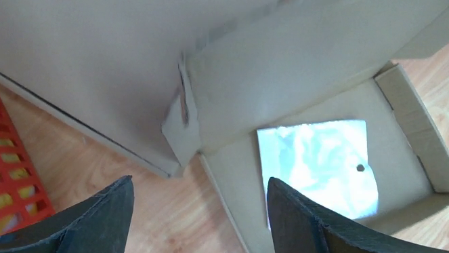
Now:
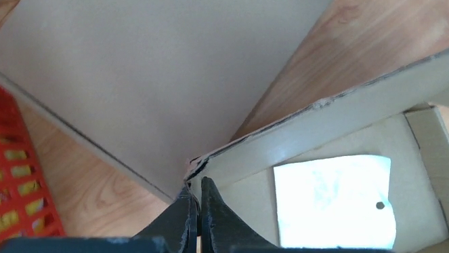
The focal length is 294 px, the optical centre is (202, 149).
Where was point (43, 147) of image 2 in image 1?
[29, 137]
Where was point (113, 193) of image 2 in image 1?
[103, 177]
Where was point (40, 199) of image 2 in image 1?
[31, 186]
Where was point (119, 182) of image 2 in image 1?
[108, 165]
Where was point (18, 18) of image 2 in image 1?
out of view
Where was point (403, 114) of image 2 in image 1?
[373, 78]
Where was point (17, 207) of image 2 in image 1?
[10, 190]
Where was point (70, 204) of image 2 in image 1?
[61, 191]
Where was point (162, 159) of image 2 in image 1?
[149, 133]
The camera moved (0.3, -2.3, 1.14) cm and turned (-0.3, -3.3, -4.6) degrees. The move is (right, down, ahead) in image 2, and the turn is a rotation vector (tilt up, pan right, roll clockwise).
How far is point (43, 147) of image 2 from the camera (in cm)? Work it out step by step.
In image 1: (29, 137)
Lens distortion: small
Corrected for the turn = (29, 137) rotated by (0.3, 3.3, 4.6) degrees = (53, 123)
Shift in y = 123 − 147 = -24 px
Pixels from centre = 123 − 149 = -26 px
Depth = (focal length × move down − pixels from centre × move ahead) ÷ shift = (294 × (-2.3) − (-26) × 1.14) ÷ (-24) = (-676.2 − (-29.64)) ÷ (-24) = -646.56 ÷ (-24) = 26.9 cm
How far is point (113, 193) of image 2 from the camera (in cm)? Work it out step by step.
In image 1: (103, 177)
Lens distortion: small
Corrected for the turn = (103, 177) rotated by (0.3, 3.3, 4.6) degrees = (120, 168)
Shift in y = 168 − 193 = -25 px
Pixels from centre = 168 − 149 = 19 px
Depth = (focal length × move down − pixels from centre × move ahead) ÷ shift = (294 × (-2.3) − 19 × 1.14) ÷ (-25) = (-676.2 − 21.66) ÷ (-25) = -697.86 ÷ (-25) = 27.9 cm
